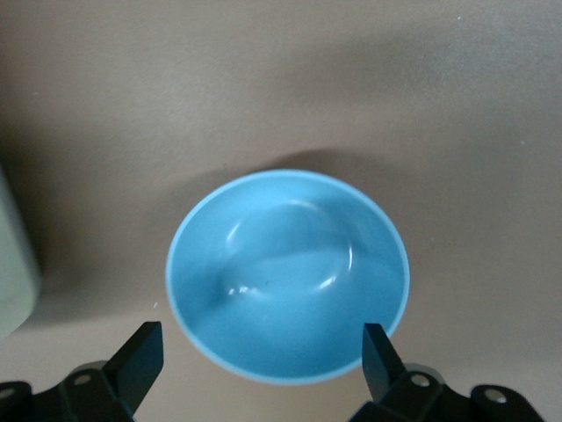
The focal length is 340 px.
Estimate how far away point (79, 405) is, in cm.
9.4
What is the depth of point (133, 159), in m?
0.222
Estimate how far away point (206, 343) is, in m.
0.208
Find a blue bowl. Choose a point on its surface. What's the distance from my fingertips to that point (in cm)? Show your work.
Where the fingertips would meet: pixel (262, 343), depth ≈ 16.4 cm
Blue bowl: pixel (285, 259), depth ≈ 22.8 cm
Ahead = object depth - fingertip depth = 22.8 - 16.4 = 6.4 cm
Right of the fingertips ≈ 1.2 cm
Down from the fingertips ≈ -3.2 cm
Total distance = sqrt(ahead^2 + right^2 + down^2) = sqrt(6.4^2 + 1.2^2 + (-3.2)^2) = 7.3 cm
